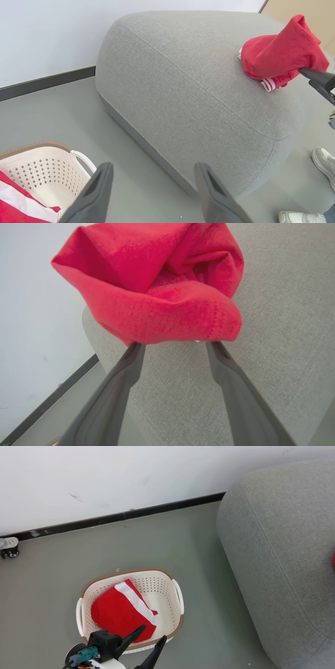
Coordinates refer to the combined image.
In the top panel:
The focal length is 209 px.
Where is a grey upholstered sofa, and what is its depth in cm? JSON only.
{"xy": [184, 91], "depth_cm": 45.4}
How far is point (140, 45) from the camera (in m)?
0.50
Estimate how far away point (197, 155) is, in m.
0.48
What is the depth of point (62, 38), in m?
0.68
